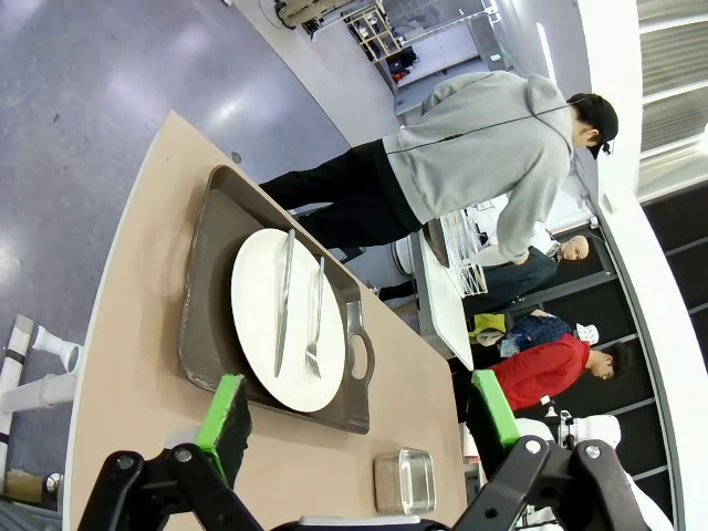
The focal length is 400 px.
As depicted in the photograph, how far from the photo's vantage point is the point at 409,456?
68.9 cm

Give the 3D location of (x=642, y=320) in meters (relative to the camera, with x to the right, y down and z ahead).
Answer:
(3.023, 0.507, 3.426)

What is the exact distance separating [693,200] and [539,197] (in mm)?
4147

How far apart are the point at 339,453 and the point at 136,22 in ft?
6.579

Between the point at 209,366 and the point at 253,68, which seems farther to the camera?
the point at 253,68

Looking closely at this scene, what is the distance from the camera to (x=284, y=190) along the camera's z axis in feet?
4.820

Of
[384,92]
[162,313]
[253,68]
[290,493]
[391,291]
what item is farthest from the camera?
[384,92]

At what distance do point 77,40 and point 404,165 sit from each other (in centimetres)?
140.1

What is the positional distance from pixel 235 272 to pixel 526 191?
0.994 metres

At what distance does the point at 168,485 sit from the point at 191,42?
236.3cm

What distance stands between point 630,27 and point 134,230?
11.433ft

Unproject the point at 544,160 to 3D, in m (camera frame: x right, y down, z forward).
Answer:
(0.581, -0.336, 1.094)

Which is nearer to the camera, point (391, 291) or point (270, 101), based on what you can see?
point (270, 101)

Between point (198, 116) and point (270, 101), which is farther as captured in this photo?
point (270, 101)

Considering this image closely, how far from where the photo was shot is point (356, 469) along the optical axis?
599mm

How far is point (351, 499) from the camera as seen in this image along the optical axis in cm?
55.3

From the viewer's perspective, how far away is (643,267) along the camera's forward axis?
3589mm

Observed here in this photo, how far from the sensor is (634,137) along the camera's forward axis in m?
3.075

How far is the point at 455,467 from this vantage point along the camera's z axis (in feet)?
3.514

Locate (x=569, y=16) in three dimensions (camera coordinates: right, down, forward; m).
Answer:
(1.653, -1.958, 2.314)

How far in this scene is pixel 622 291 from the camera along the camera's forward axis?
12.677ft

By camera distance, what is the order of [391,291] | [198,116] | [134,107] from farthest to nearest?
[391,291]
[198,116]
[134,107]

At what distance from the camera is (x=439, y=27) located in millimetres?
4221
